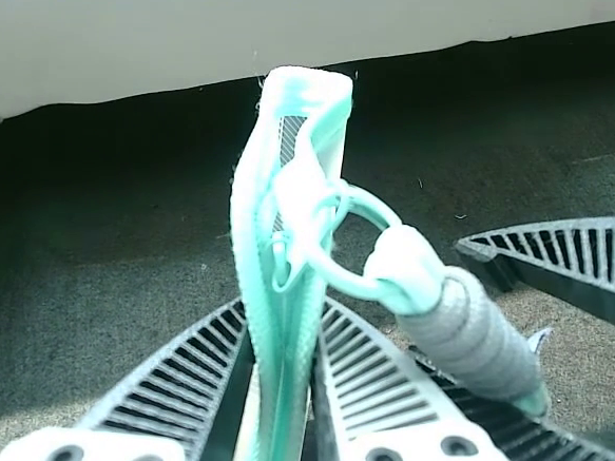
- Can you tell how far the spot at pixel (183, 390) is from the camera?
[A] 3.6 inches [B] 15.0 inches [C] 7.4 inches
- [A] 3.6 inches
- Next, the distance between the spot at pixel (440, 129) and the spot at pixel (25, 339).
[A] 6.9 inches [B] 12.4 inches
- [B] 12.4 inches
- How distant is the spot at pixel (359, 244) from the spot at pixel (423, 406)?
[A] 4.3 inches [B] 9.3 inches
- [B] 9.3 inches
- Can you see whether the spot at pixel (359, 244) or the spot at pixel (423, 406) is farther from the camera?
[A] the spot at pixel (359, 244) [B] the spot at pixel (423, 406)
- [A] the spot at pixel (359, 244)
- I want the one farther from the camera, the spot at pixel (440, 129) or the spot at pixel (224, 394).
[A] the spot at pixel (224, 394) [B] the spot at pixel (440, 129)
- [B] the spot at pixel (440, 129)
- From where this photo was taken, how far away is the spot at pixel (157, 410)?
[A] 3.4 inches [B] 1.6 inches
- [A] 3.4 inches
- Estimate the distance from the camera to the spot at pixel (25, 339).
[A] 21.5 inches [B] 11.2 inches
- [B] 11.2 inches
